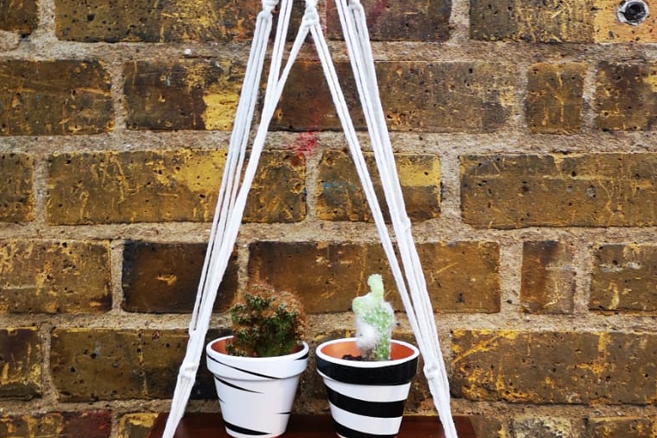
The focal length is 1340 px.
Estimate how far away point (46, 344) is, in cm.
109.3
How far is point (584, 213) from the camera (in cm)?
108.3
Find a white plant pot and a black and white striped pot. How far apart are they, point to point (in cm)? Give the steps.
White plant pot: at (256, 389), depth ≈ 100.2 cm
Black and white striped pot: at (367, 389), depth ≈ 99.8 cm
Offset across the image ≈ 8.3 cm
Depth offset = 100.2 - 99.8 = 0.4 cm
Total distance = sqrt(offset across the image^2 + depth offset^2) = sqrt(8.3^2 + 0.4^2) = 8.3 cm
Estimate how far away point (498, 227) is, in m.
1.085
